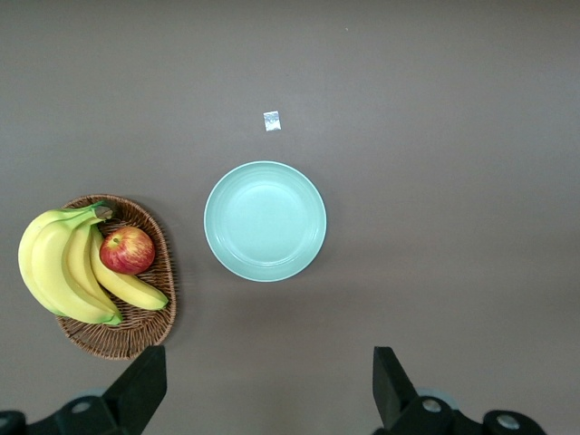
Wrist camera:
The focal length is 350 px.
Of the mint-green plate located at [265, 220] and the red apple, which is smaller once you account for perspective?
red apple

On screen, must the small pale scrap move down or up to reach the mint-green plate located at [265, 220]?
down

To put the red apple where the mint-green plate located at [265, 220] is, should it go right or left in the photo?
right

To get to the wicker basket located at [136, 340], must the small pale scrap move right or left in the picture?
left

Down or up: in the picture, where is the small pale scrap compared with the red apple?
up

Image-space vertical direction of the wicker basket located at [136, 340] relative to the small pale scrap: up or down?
down

